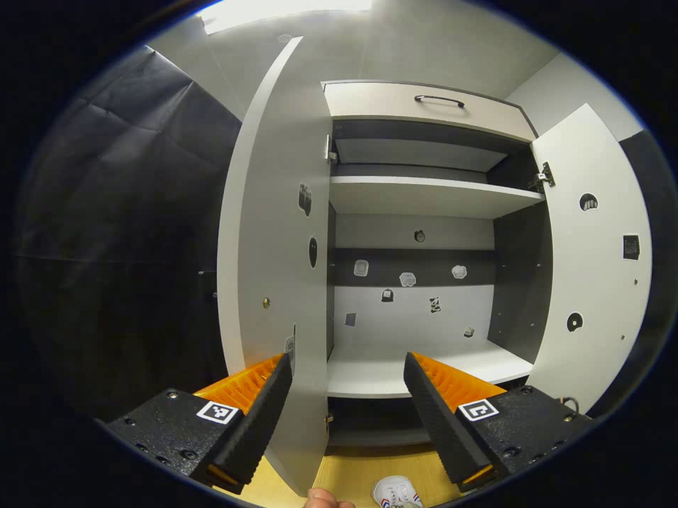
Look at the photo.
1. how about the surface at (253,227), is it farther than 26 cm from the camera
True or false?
false
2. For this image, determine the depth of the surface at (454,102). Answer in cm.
approximately 36.3 cm
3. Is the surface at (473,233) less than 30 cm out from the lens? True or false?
false
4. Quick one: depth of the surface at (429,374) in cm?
approximately 10.4 cm
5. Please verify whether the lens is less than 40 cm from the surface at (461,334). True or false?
false
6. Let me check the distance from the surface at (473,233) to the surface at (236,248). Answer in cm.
approximately 66.9 cm
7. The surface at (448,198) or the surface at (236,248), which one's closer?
the surface at (236,248)
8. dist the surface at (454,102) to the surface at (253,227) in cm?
approximately 55.5 cm
